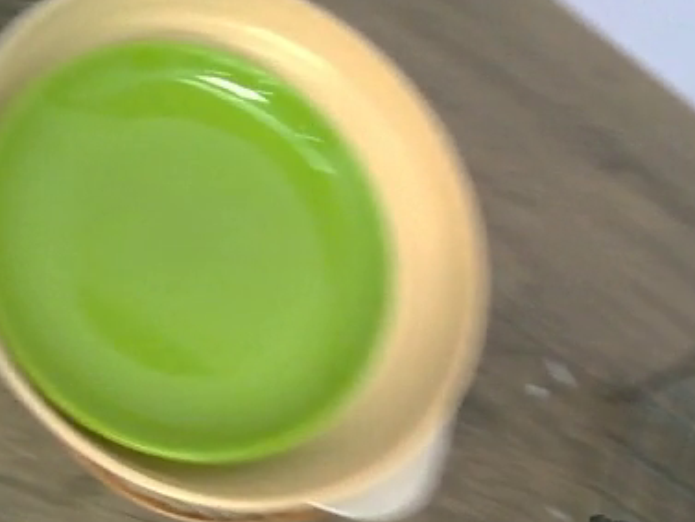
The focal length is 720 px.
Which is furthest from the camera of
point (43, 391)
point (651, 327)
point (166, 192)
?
point (651, 327)

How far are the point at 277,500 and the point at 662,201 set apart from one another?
333 millimetres

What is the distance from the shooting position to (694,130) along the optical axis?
0.492 meters

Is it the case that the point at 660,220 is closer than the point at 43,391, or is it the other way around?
the point at 43,391

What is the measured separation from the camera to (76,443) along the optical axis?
0.200 m

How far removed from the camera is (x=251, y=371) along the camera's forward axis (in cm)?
25.4

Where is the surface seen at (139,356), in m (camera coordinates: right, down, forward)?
(-0.070, 0.032, 0.239)

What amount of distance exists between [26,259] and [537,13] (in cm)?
35.5

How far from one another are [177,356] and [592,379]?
232 mm

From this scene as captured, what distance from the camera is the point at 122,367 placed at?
233 millimetres

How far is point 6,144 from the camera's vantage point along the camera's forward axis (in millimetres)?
231

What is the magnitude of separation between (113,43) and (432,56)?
7.94 inches

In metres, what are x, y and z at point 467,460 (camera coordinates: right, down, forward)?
(0.055, 0.092, 0.331)

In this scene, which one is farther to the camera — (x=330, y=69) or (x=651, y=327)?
(x=651, y=327)

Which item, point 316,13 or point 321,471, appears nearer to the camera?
point 321,471

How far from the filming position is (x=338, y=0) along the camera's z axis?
15.43 inches

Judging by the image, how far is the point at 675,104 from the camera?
0.492 m

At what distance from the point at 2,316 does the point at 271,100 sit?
132 mm

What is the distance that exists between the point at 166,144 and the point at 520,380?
0.206 meters

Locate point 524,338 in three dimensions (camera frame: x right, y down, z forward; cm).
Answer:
(9.0, 4.0, 37.0)

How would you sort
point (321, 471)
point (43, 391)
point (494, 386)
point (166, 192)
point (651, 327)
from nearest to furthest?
point (43, 391) → point (321, 471) → point (166, 192) → point (494, 386) → point (651, 327)

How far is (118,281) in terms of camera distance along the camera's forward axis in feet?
0.806

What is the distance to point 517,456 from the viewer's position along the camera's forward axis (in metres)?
0.344
